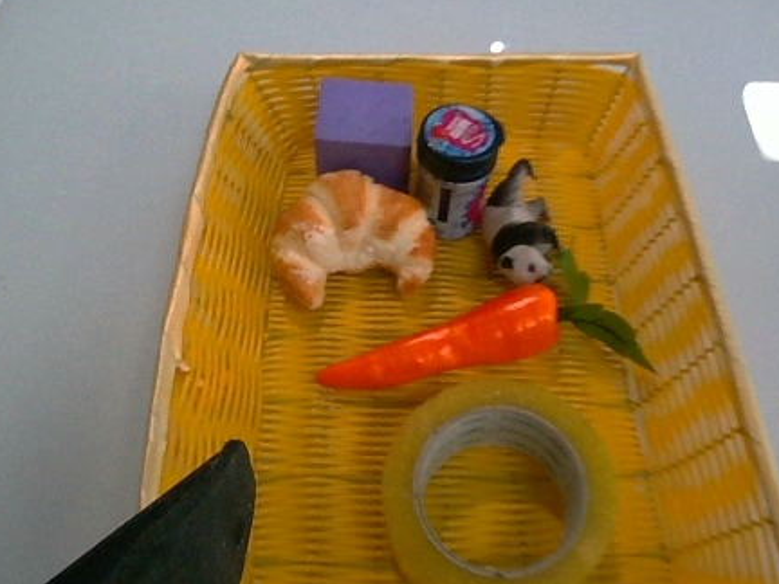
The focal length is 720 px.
Question: If a printer prints this photo starting from its top edge, which of the croissant or the carrot gets printed first?
Answer: the croissant

Question: In a mirror-image copy of the picture, is the tape farther right than the purple block seen at (365, 132)?
Answer: no

Question: From the wrist camera's view, on which side of the gripper, right or left, could another object sit while sharing the purple block seen at (365, 132)'s side?
Answer: left

Question: As seen from the camera, a string stretched from the croissant to the gripper would run in which direction, right or left?
Answer: right

Question: If the camera wanted to lean toward the yellow woven tray seen at (211, 332), which way would it lean, left or right?
Answer: left

Question: If the right half of the photo were blacked out, could you still see the part of the yellow woven tray seen at (211, 332)?
Answer: yes

